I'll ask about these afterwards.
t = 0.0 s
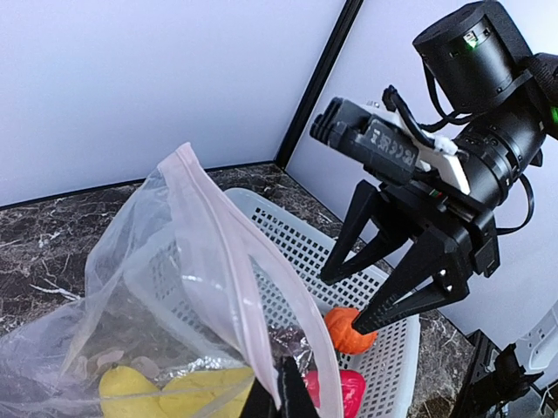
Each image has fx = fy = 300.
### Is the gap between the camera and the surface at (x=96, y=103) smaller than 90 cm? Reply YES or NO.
YES

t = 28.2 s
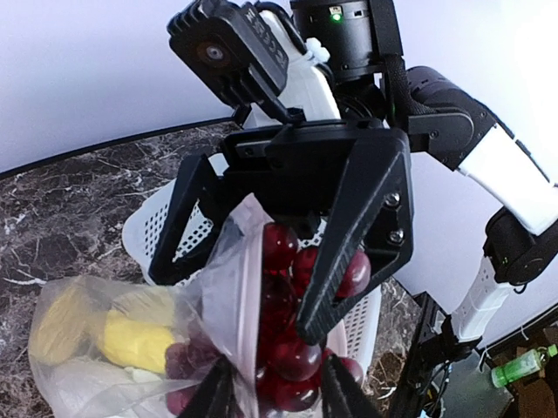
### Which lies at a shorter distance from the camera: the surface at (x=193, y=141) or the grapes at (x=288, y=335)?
The grapes at (x=288, y=335)

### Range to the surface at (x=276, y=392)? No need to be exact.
Approximately 9 cm

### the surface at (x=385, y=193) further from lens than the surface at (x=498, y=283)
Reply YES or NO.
NO

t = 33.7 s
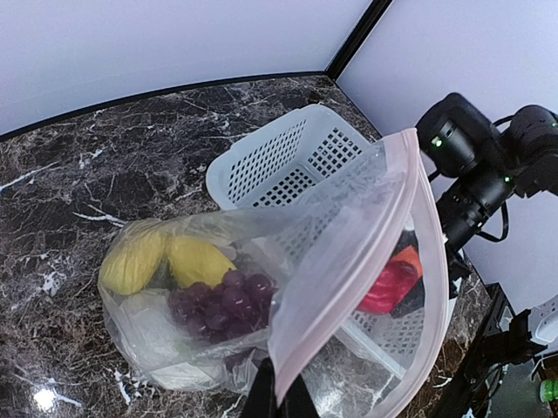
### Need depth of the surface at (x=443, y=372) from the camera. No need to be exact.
Approximately 41 cm

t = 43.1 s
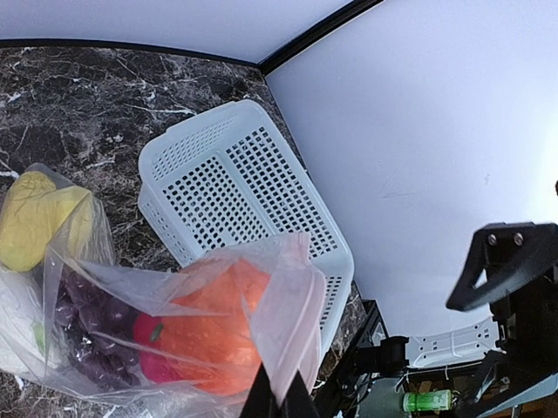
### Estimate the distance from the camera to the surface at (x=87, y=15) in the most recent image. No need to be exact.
Approximately 32 cm

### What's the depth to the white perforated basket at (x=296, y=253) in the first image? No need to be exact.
Approximately 47 cm

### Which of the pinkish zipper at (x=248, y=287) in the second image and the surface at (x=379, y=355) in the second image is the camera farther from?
The surface at (x=379, y=355) in the second image

